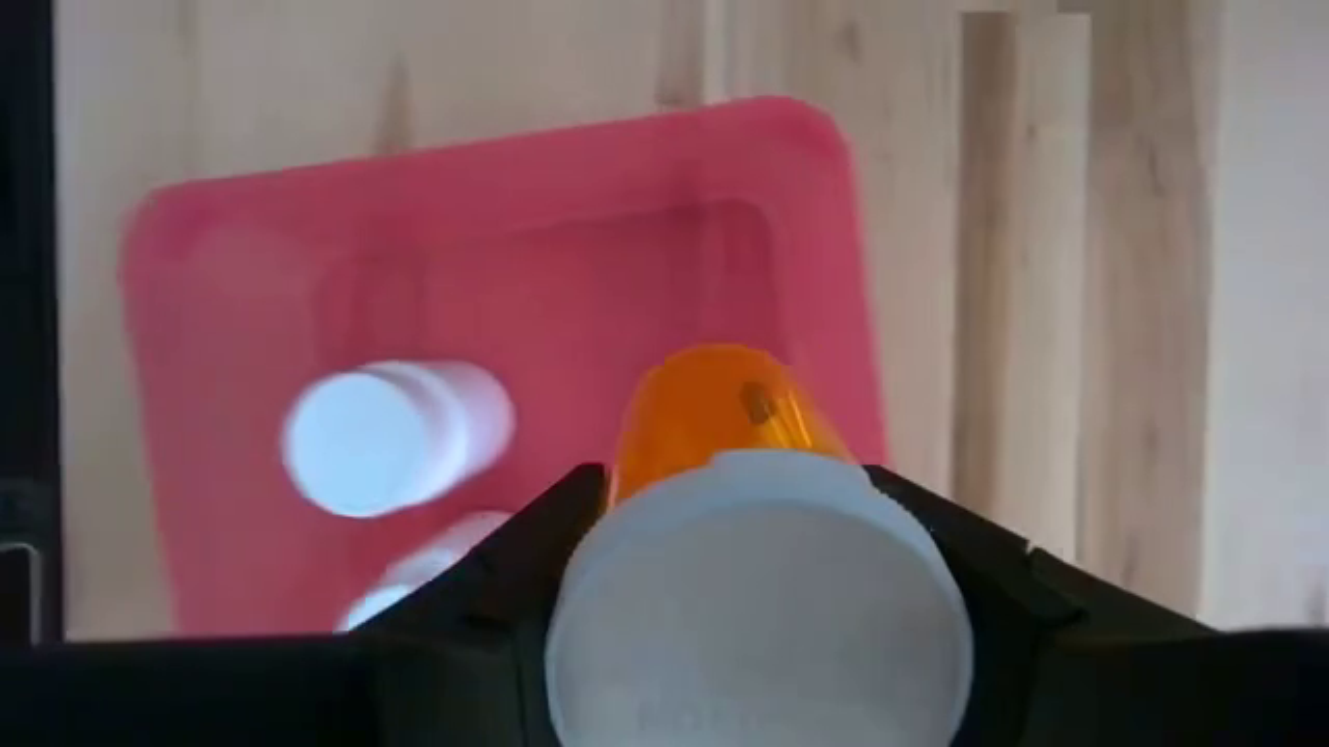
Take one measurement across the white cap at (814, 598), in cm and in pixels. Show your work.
Real span ~ 4.0 cm
Edge pixels: (559, 598), (962, 598)
Span in the image = 962 - 559 = 403 px
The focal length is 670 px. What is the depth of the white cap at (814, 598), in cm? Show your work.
Depth = focal length * real span / span in the image = 670 * 4.0 / 403 = 6.7 cm
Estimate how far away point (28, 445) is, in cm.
23.3
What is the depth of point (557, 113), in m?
0.23
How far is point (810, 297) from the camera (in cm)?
23.0
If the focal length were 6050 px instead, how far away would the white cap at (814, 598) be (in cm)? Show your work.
Depth = focal length * real span / span in the image = 6050 * 4.0 / 403 = 60.0 cm
